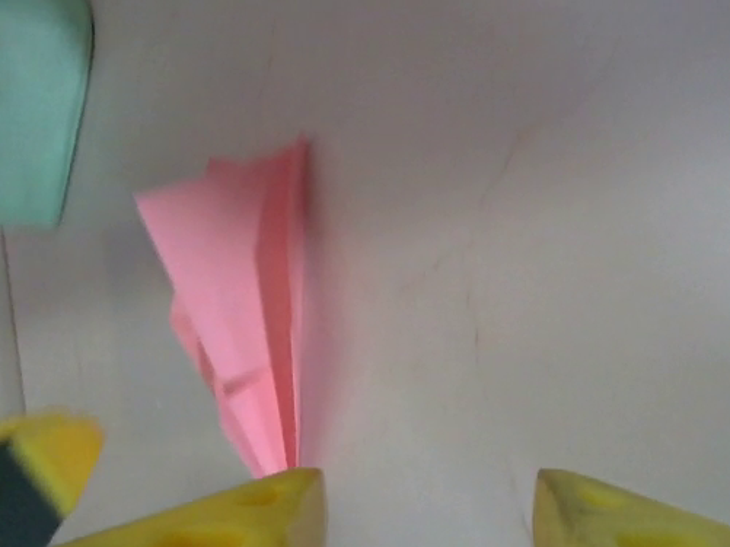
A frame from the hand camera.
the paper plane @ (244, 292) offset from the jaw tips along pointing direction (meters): 0.181
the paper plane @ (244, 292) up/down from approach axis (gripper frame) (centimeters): down by 5.4
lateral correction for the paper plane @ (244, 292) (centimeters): left by 9.1
